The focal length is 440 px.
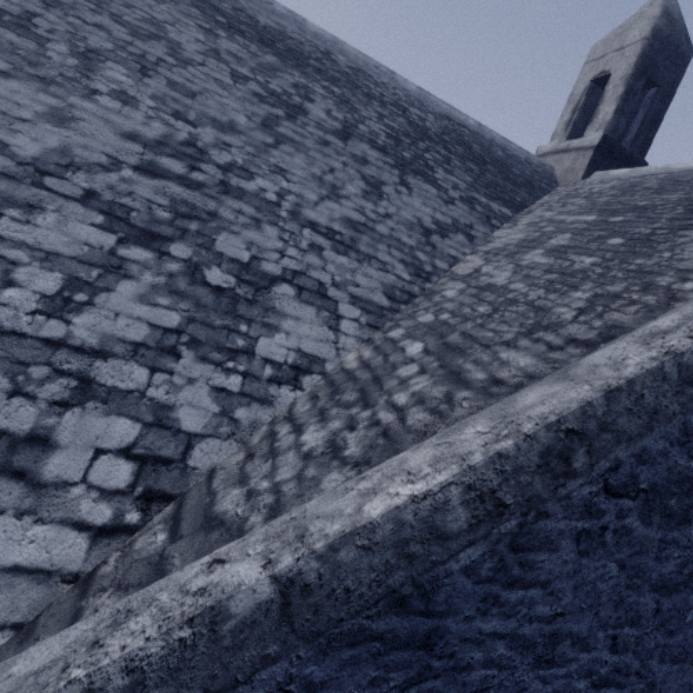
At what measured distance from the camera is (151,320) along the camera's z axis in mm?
3573

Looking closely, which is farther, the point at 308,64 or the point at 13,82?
the point at 308,64

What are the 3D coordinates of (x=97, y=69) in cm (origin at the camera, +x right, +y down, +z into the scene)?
(-251, -282, 452)

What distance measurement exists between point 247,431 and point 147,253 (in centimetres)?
173

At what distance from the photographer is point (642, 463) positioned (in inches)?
84.4

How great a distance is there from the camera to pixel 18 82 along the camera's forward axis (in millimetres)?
4057

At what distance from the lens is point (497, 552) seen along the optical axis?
2.04 m

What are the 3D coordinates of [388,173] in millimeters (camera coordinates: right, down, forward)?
(589, -2382, 5866)

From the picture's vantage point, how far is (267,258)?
4.32 meters

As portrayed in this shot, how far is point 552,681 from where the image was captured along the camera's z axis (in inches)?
97.2

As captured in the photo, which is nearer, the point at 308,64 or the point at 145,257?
the point at 145,257

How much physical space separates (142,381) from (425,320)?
2458 mm

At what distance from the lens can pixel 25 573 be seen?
8.72 ft

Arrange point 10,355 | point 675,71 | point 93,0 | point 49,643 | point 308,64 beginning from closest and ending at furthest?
point 49,643, point 10,355, point 93,0, point 308,64, point 675,71

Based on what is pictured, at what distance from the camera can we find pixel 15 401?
2987 millimetres

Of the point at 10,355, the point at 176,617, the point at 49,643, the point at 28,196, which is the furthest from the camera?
the point at 28,196

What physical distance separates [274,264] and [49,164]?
1.98 m

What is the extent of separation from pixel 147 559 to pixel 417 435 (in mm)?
1659

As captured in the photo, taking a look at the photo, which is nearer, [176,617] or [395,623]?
[176,617]

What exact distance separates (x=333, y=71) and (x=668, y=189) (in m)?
5.14

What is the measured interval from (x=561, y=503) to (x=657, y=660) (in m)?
1.67

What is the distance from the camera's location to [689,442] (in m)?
2.20

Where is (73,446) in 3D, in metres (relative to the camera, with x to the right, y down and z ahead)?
(-1.70, 0.62, 3.00)
